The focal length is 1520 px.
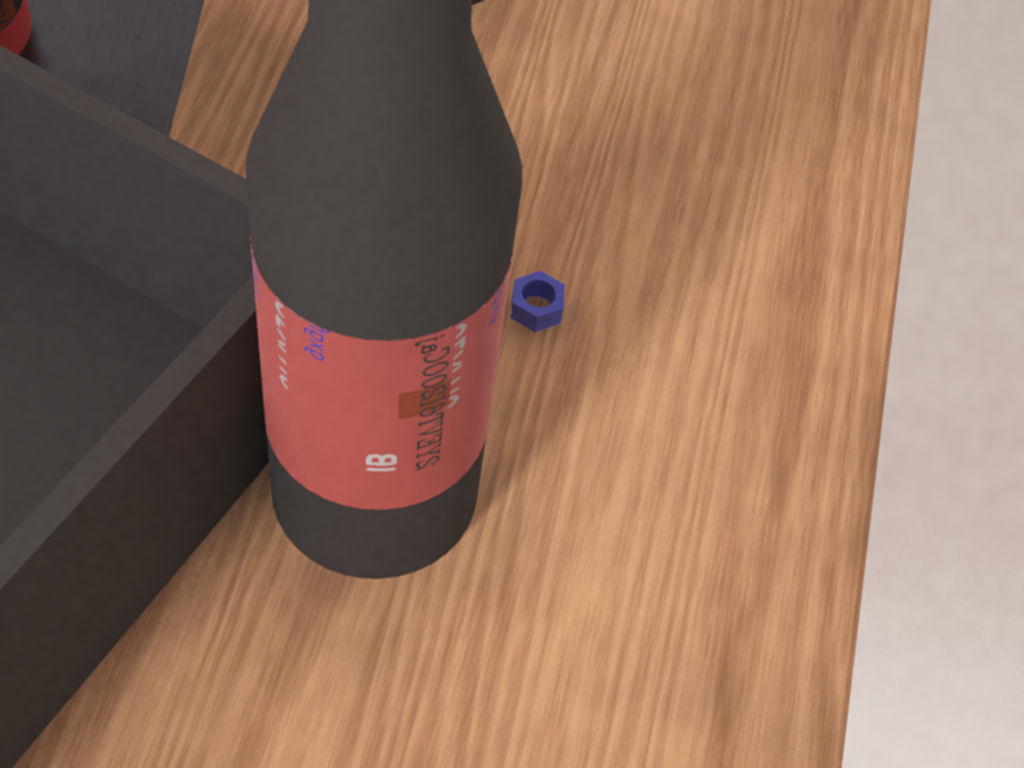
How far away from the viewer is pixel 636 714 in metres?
0.412

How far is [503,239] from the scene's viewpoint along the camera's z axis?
1.078 ft

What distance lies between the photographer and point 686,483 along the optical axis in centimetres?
45.5

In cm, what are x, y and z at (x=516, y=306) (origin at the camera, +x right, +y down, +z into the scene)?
(0.1, -2.4, 47.6)

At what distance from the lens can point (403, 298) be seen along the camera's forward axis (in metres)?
0.321

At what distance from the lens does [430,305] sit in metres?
0.326

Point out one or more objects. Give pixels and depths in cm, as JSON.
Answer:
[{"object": "nut", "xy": [539, 289], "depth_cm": 48.6}]

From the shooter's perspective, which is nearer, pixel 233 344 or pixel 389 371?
pixel 389 371

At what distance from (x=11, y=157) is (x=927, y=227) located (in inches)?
47.92

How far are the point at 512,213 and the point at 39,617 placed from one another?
0.148m

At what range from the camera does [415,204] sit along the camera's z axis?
12.02 inches

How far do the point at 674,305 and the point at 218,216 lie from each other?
0.155 metres

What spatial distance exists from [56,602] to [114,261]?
137mm

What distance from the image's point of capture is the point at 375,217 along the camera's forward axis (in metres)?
0.306

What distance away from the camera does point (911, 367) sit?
1.428m

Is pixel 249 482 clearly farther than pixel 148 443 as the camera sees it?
Yes

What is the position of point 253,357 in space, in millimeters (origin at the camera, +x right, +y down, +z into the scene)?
(-67, -7, 397)

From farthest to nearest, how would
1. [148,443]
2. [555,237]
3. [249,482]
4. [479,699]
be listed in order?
[555,237], [249,482], [479,699], [148,443]
